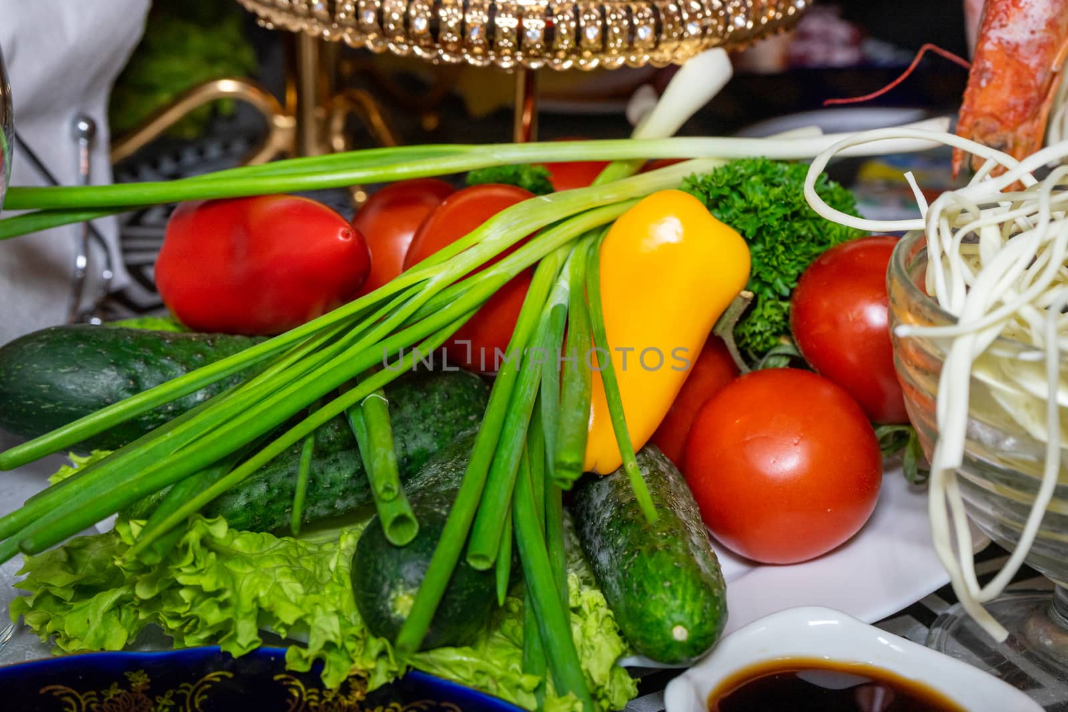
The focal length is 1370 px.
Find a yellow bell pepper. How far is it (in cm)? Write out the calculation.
Location: (658, 309)
Endpoints: (607, 472), (692, 197)
Size in the image = sqrt((692 - 607)^2 + (472 - 197)^2) = 288 px
True size ≈ 9.8 cm
Depth = focal length * true size / size in the image = 1370 * 9.8 / 288 = 46.6 cm
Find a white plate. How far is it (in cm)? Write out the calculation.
Location: (845, 569)
Endpoints: (621, 662), (973, 528)
Size in the image = sqrt((973 - 621)^2 + (662 - 528)^2) = 377 px
True size ≈ 12.2 cm
Depth = focal length * true size / size in the image = 1370 * 12.2 / 377 = 44.3 cm
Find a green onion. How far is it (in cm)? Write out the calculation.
Location: (474, 474)
Endpoints: (407, 653), (545, 269)
Size in the image = sqrt((545 - 407)^2 + (653 - 269)^2) = 408 px
True size ≈ 11.4 cm
Depth = focal length * true size / size in the image = 1370 * 11.4 / 408 = 38.3 cm
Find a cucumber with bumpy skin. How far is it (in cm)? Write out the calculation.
Location: (342, 460)
Endpoints: (131, 518), (486, 390)
Size in the image = sqrt((486 - 131)^2 + (518 - 390)^2) = 377 px
True size ≈ 12.3 cm
Depth = focal length * true size / size in the image = 1370 * 12.3 / 377 = 44.7 cm
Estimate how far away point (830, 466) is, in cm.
44.0
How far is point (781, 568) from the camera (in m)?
0.448
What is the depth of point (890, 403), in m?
0.474
